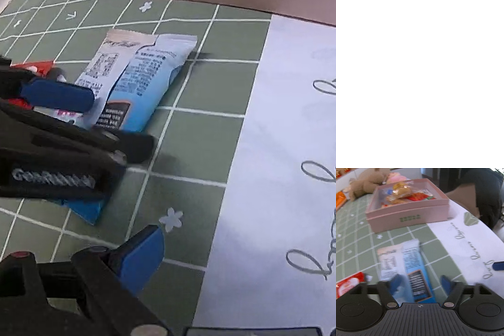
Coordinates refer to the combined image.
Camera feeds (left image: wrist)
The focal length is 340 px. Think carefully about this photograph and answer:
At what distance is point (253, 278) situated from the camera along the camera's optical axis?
0.164 metres

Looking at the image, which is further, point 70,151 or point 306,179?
point 306,179

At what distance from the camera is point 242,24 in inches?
10.02

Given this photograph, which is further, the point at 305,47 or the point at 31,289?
the point at 305,47

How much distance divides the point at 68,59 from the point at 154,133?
0.465ft

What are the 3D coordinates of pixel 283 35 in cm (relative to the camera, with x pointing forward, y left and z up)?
(23.5, -8.2, 9.9)

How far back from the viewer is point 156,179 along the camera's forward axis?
211 millimetres

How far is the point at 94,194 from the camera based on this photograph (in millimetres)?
141

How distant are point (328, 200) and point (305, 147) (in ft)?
0.116

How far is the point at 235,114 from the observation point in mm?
215

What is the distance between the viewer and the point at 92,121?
23.1 centimetres

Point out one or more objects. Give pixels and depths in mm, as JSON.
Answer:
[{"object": "long snack bag", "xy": [140, 76], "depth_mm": 236}, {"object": "table", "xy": [295, 137], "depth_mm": 193}]

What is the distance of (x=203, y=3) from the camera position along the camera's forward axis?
28.4cm

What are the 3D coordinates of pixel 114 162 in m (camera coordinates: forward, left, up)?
(0.143, 0.022, 0.002)

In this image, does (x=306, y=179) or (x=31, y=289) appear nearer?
(x=31, y=289)

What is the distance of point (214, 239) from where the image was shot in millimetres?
181

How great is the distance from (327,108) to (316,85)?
0.068ft

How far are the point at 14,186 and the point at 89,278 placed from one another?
0.171 ft
